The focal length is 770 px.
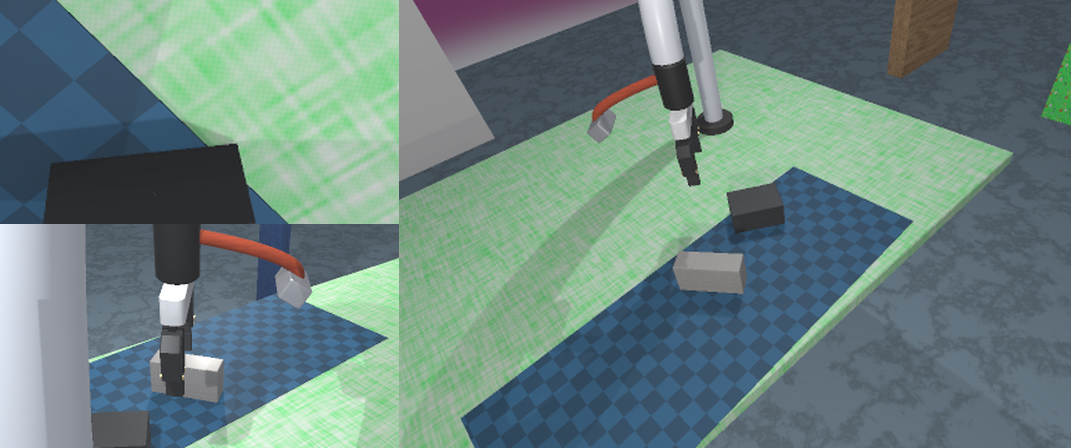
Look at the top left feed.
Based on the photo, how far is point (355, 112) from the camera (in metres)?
0.269

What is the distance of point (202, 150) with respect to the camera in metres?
0.267

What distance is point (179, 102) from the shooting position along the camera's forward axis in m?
0.261

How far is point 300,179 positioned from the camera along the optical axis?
0.283 m

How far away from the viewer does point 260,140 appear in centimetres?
27.2

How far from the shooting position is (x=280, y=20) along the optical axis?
0.814ft

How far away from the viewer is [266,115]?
0.267 m

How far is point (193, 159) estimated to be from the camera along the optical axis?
26.3cm
